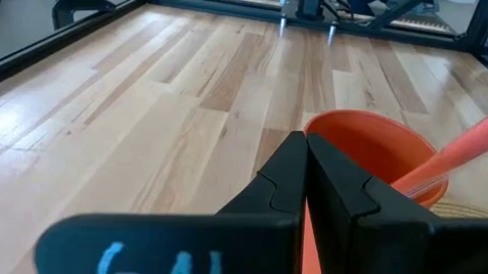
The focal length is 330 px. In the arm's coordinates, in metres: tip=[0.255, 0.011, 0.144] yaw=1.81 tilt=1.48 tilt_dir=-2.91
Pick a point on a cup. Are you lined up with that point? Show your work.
Cup: pixel (374, 146)
Where the gripper would land if it went straight down: below the image
Offset right in the image ≈ 0.064 m
Offset up in the image ≈ 0.103 m
Image right, in the arm's axes = (cos(yaw), sin(yaw)) = (cos(1.81), sin(1.81)) = (-0.237, 0.972)
Image up, in the arm's axes = (-sin(yaw), cos(yaw)) = (-0.972, -0.237)
Move = offset right · image right + offset up · image up = 0.064 · (-0.237, 0.972) + 0.103 · (-0.972, -0.237) = (-0.115, 0.038) m
New position = tip + move = (0.255, 0.011) + (-0.115, 0.038) = (0.140, 0.049) m
Length of the move = √((-0.115)² + 0.038²) = 0.121 m
Lined up (within 0.02 m)? 0.121 ≥ 0.02, so no
